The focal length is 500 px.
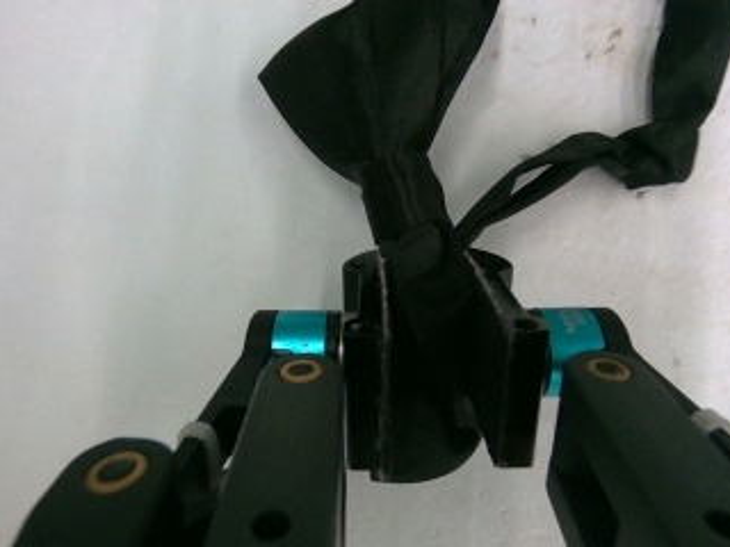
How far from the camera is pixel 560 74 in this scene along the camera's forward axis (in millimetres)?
125

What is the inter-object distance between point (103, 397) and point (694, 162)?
0.156 meters

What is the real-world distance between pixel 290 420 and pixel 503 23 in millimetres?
114

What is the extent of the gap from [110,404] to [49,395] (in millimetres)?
15

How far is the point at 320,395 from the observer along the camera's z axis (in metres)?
0.065

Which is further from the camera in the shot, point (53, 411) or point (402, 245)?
point (53, 411)

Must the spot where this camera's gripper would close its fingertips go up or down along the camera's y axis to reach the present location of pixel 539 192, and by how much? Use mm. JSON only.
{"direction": "up", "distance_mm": 26}

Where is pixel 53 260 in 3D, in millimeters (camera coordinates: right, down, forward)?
(-75, -3, 120)

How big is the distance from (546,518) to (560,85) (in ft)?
0.349

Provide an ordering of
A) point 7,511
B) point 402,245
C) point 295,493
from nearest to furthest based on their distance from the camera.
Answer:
point 295,493 < point 402,245 < point 7,511

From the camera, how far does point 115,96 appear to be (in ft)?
0.405

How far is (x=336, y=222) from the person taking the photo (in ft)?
0.398

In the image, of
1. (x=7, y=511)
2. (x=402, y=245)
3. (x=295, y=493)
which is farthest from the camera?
(x=7, y=511)

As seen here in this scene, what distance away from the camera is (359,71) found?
0.298 ft

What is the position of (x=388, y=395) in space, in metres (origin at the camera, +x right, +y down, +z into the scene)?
(0.004, 0.020, 0.082)

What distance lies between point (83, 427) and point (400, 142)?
0.097 metres

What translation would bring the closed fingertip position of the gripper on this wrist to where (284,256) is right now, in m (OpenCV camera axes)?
(-0.030, -0.011, 0.008)

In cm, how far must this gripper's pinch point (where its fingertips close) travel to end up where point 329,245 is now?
2.5

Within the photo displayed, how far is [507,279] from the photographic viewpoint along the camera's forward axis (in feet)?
0.324

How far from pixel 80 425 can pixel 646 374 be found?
0.387 feet

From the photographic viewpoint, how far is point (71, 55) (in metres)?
0.124

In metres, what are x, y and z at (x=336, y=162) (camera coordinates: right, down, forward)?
(-0.005, -0.021, 0.096)

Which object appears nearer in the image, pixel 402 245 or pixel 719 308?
pixel 402 245

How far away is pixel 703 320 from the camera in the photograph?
12.0 centimetres

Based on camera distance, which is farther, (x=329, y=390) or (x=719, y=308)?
(x=719, y=308)

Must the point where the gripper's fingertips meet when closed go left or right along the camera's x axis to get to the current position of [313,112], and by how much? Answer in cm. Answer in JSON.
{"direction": "left", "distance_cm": 2.0}

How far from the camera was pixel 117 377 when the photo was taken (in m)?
0.117
